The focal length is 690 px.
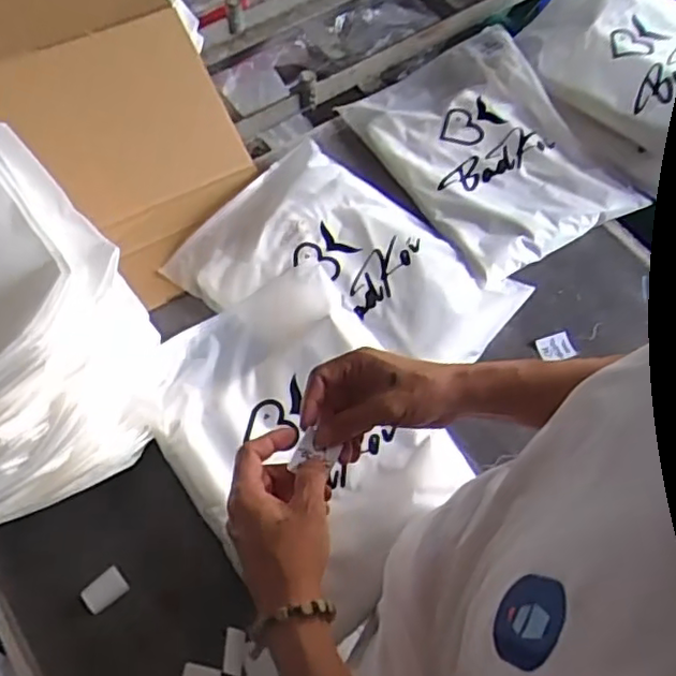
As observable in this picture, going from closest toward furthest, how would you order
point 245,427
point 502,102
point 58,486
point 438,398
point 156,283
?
point 438,398 < point 58,486 < point 245,427 < point 156,283 < point 502,102

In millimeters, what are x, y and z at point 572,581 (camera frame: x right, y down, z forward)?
(96, 99, 282)

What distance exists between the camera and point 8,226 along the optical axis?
0.669 metres

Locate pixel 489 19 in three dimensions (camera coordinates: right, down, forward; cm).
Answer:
(23.4, -48.9, 106.1)

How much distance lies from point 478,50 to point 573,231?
308 mm

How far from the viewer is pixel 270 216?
2.794 ft

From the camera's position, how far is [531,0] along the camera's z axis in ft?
3.760

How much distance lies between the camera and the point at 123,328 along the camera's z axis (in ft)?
2.393

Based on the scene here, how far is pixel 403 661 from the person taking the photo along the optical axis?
0.512m

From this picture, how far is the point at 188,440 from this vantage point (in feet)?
2.323

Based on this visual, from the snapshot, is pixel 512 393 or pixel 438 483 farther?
pixel 438 483

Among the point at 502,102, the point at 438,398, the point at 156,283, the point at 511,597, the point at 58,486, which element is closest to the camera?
the point at 511,597

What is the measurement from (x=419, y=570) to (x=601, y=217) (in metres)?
0.542

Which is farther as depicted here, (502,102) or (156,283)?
(502,102)

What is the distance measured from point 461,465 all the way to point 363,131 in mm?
483

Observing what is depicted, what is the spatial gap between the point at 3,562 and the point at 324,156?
1.966ft

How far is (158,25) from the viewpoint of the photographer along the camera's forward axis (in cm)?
87.5

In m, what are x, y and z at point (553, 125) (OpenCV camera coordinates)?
(0.281, -0.278, 0.901)

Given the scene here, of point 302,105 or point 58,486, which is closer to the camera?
point 58,486

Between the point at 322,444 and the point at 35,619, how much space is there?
350 millimetres

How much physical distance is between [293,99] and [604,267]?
1.578ft

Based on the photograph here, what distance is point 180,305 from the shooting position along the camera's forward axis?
0.822m

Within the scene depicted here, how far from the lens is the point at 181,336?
0.766 m
